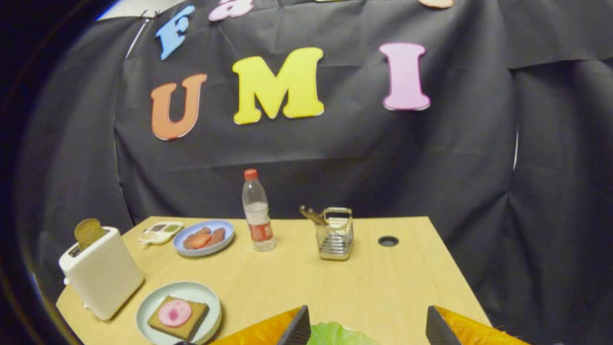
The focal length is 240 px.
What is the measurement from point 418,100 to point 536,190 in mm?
559

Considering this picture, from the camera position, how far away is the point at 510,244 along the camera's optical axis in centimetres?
63.4

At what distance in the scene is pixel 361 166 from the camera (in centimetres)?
86.4

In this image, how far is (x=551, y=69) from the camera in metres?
0.388

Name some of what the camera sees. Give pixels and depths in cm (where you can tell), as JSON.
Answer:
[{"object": "wooden table", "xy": [382, 280], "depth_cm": 41.8}, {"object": "pale green plate", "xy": [206, 297], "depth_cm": 39.5}, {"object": "white toaster", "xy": [102, 272]}, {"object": "small dish", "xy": [159, 232]}, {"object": "clear bottle", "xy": [257, 211]}, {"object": "wire basket", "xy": [336, 234]}]

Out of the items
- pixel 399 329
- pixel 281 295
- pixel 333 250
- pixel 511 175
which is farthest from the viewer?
pixel 511 175

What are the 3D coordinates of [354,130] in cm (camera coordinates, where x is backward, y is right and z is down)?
(-84.1, 16.5, -17.5)

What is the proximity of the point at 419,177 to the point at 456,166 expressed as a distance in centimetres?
15.3

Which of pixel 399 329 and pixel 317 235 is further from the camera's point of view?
pixel 317 235

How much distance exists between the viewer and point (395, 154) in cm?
82.9

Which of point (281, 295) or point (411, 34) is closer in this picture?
point (281, 295)

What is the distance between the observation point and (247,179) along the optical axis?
23.08 inches

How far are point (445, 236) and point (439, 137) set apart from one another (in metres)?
0.456

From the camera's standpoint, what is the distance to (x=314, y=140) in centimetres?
88.5

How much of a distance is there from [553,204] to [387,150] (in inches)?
24.72

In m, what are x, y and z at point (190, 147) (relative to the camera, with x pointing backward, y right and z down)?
(-0.976, -0.523, -0.140)

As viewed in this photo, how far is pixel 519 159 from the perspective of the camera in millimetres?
622

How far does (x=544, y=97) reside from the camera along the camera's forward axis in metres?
0.458
